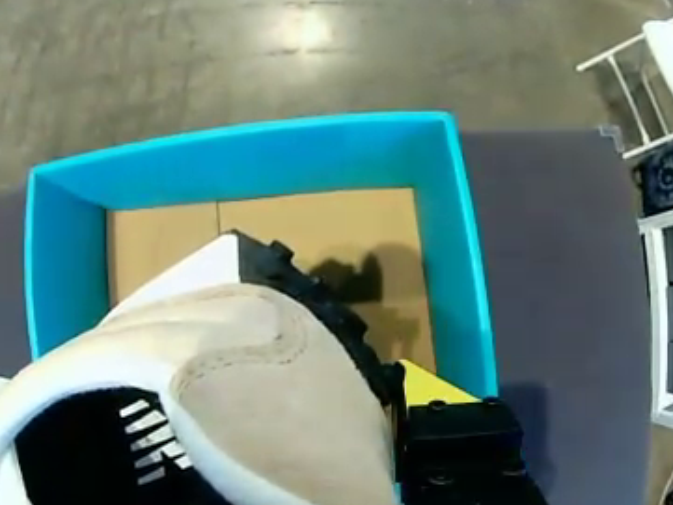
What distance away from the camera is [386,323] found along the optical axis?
39.9cm

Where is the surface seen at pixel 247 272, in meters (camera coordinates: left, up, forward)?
(0.030, -0.007, 0.129)

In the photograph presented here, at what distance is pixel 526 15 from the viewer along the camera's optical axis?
1.33 metres

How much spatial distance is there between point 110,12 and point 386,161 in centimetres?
172.1

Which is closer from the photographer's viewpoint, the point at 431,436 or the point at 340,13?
the point at 431,436

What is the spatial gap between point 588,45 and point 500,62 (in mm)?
540

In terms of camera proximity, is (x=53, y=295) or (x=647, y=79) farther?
(x=647, y=79)

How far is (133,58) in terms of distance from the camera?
1.26 meters

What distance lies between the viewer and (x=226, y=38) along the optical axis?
4.200ft

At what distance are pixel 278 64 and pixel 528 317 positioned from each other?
3.987 feet

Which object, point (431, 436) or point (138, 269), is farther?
point (138, 269)

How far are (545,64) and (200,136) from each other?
155.1 cm

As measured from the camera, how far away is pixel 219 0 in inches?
51.24

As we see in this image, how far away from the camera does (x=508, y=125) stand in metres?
1.26

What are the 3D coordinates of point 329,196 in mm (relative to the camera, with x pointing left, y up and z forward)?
(8, 59, 411)

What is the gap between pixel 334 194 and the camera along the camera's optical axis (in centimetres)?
41.2

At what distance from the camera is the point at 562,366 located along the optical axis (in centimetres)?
40.0

